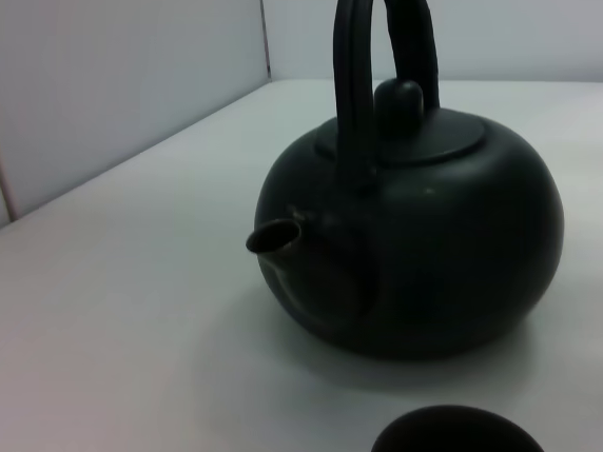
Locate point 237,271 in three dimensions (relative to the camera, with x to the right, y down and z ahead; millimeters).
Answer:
(-35, 25, 355)

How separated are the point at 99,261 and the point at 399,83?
215mm

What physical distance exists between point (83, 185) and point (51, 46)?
10.5cm

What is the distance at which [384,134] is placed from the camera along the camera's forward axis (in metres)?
0.252

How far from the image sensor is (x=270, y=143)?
0.552 m

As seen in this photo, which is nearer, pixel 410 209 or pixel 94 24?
pixel 410 209

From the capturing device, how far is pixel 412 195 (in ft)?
0.762

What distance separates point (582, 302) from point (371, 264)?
0.127 metres

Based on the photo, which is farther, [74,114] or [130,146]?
[130,146]

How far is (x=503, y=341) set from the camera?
0.278 m

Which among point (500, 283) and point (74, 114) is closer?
point (500, 283)

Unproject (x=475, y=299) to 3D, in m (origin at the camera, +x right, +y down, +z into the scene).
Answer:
(0.064, 0.027, 0.238)

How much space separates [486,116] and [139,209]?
0.308 meters

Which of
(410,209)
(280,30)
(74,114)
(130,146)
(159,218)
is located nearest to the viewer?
(410,209)

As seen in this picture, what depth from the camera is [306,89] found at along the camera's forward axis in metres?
0.714

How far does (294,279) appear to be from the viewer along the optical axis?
0.685 feet

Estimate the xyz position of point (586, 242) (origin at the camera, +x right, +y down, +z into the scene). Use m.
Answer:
(0.153, 0.009, 0.347)

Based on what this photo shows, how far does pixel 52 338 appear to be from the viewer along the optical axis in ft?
1.027

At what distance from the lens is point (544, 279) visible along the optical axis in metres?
0.256

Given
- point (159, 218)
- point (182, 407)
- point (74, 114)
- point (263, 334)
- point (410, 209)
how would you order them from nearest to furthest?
point (410, 209), point (182, 407), point (263, 334), point (159, 218), point (74, 114)

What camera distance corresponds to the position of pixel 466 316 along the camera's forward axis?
0.241 meters

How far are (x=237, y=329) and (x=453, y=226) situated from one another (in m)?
0.123

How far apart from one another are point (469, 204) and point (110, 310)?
0.194 metres
